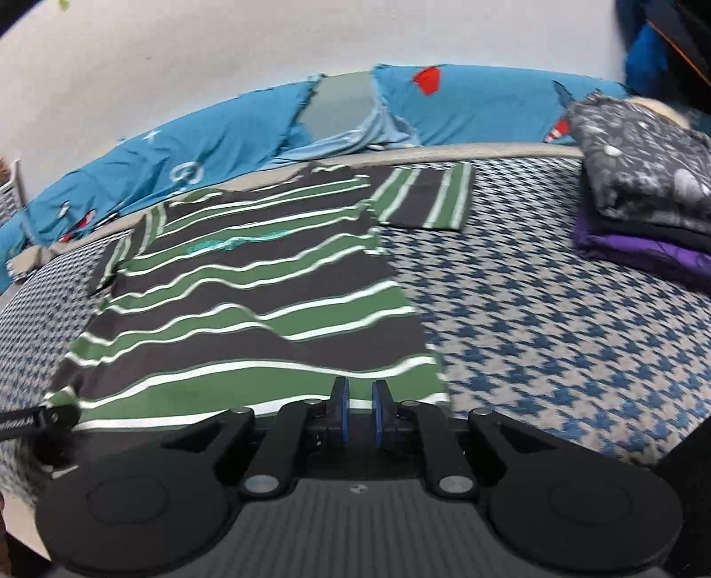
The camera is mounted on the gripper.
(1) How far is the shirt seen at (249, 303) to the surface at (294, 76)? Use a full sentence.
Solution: The segment joining the shirt seen at (249, 303) and the surface at (294, 76) has a length of 50.5 cm.
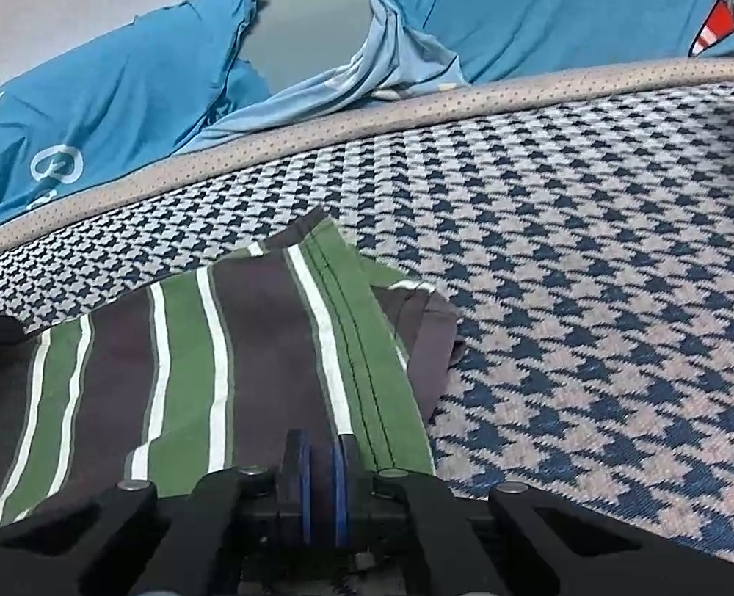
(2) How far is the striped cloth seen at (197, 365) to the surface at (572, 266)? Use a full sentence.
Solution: The segment joining the striped cloth seen at (197, 365) and the surface at (572, 266) has a length of 19.3 cm.
